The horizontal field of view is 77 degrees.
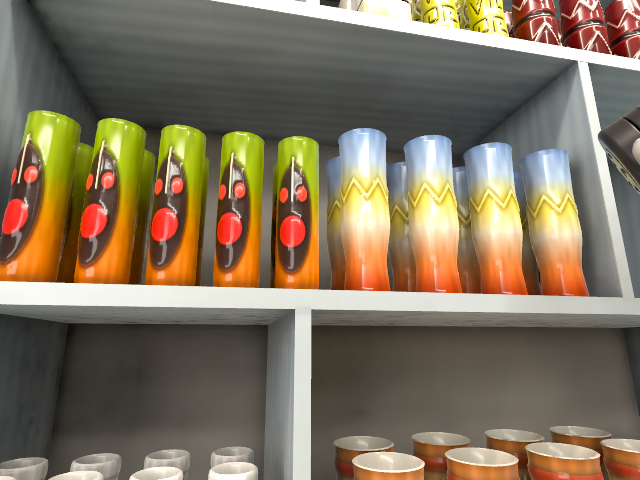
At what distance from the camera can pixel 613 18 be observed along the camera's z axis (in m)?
0.74

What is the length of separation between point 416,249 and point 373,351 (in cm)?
33.5

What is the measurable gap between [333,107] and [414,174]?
269mm

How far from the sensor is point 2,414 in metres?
0.51

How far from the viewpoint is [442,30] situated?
1.921 ft

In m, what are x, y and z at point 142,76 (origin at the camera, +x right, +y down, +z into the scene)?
(-0.292, -0.269, 0.663)

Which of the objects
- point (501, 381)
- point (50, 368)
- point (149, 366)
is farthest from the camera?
point (501, 381)

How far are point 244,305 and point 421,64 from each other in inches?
18.49

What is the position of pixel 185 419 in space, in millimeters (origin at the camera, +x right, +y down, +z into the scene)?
(-234, 313, 702)

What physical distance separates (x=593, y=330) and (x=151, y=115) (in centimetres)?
105.6

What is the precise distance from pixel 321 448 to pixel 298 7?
0.72 meters

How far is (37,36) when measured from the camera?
54.8cm

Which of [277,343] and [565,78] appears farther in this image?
[565,78]

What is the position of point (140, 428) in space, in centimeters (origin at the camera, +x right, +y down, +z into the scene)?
(-30.5, 32.0, 68.4)

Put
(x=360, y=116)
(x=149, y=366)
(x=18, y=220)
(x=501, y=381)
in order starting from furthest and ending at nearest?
(x=501, y=381) → (x=360, y=116) → (x=149, y=366) → (x=18, y=220)

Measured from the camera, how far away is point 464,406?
2.660ft

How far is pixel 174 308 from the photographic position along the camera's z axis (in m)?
0.43

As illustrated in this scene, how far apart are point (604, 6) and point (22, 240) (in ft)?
4.34

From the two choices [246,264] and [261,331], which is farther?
[261,331]

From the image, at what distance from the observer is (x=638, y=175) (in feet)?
1.29

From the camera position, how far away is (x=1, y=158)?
1.577 ft

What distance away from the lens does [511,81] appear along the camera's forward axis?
67.7 cm

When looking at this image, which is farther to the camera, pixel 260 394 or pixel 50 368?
pixel 260 394
